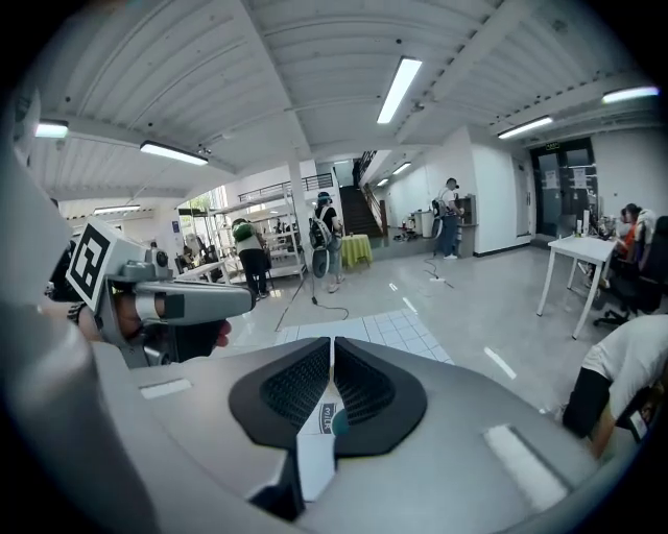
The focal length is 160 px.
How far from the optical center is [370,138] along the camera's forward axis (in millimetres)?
2962

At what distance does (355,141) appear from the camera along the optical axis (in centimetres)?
300.6

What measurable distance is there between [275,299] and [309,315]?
2.998 feet

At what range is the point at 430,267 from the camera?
2677 millimetres

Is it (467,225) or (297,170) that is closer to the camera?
(467,225)

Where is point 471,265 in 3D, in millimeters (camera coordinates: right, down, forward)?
(2530, 58, 2356)

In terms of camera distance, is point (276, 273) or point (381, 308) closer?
point (381, 308)

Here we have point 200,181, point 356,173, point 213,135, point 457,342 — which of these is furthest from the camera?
point 356,173

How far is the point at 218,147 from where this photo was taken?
2094 mm

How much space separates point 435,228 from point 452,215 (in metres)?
0.458

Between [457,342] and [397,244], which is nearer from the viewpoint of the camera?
[457,342]

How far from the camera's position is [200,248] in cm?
574.6

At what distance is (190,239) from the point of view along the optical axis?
5175 mm

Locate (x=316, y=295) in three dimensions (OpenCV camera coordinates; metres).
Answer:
(-0.273, 0.541, 2.504)

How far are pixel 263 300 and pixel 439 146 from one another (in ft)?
16.952

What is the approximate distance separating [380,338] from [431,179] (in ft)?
15.301

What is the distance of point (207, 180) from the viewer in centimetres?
319.7

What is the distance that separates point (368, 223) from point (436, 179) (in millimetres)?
2426

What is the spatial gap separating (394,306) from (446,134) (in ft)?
13.039

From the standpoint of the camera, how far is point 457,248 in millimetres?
2807

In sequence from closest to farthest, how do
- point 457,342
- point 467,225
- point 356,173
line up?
point 457,342 → point 467,225 → point 356,173

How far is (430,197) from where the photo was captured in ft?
12.557

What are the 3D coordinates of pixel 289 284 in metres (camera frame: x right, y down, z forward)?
(-0.919, 0.458, 3.201)
